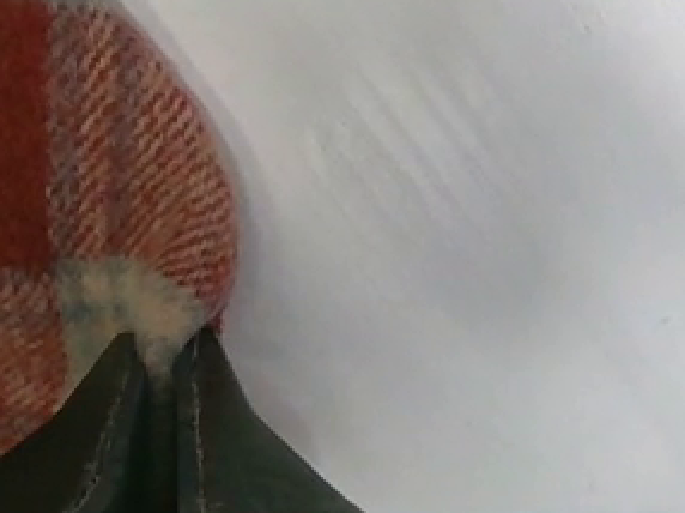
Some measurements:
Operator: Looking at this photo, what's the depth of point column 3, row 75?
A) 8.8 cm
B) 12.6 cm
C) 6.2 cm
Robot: B
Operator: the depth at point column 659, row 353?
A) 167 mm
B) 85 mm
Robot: A
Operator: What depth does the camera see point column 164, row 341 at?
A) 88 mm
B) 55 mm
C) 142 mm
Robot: C
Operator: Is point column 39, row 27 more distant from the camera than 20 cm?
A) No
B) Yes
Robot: A
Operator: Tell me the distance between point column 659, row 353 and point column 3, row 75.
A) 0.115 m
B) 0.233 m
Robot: A
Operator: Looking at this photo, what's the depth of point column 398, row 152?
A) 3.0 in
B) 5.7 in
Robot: B
